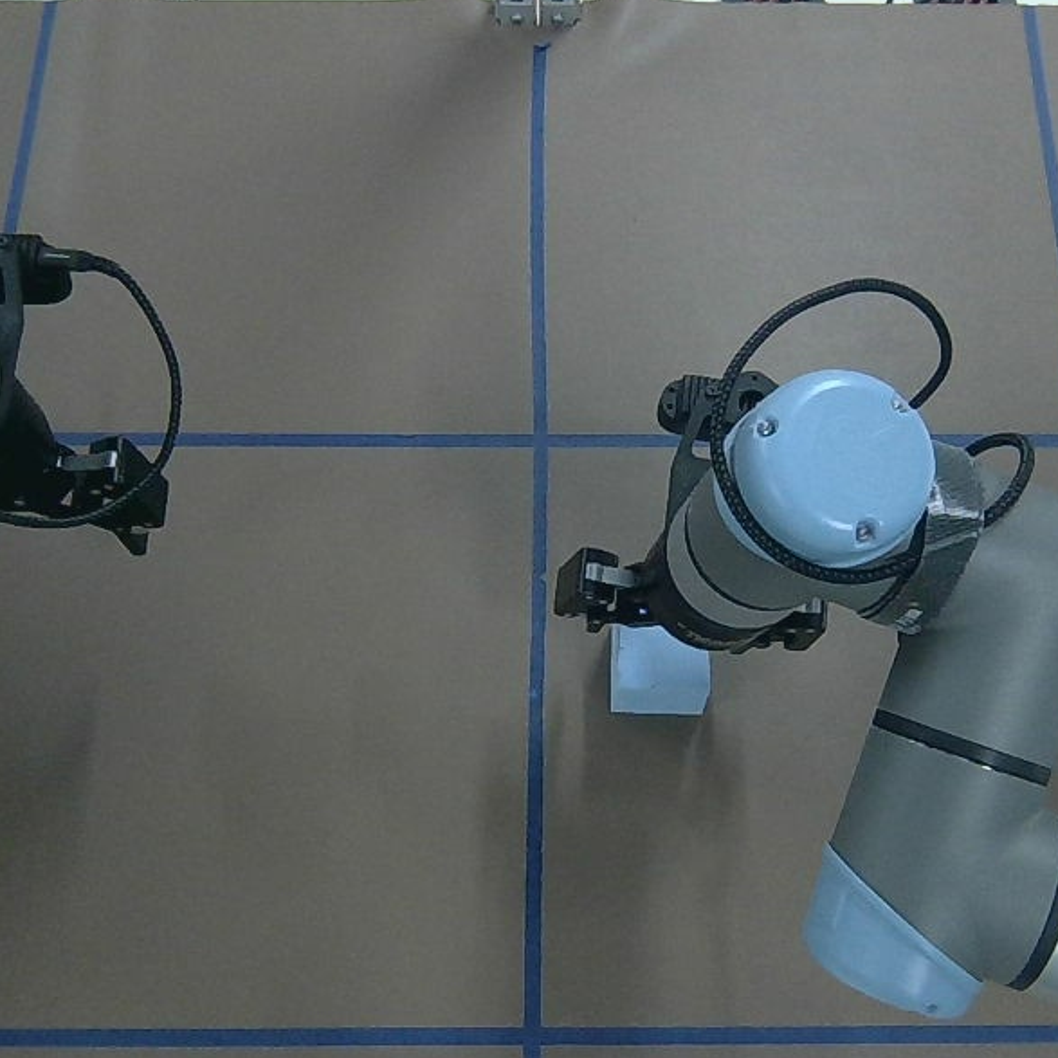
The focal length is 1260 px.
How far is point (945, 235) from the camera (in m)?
0.970
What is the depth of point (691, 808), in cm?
80.8
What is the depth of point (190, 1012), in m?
0.761
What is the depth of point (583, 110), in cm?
100.5
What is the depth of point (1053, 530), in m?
0.503
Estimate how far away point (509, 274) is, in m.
0.948
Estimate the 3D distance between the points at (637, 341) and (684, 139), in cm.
18.6
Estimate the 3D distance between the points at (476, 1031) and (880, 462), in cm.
45.5
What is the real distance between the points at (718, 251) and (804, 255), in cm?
6.6
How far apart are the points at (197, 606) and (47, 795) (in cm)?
15.3
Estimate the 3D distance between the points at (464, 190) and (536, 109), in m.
0.097
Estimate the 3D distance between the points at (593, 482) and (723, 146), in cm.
30.9
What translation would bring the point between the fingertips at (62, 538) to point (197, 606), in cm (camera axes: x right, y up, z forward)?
4.7, -4.2, 11.0
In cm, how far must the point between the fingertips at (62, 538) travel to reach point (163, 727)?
14.8
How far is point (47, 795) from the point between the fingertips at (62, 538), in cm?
17.6
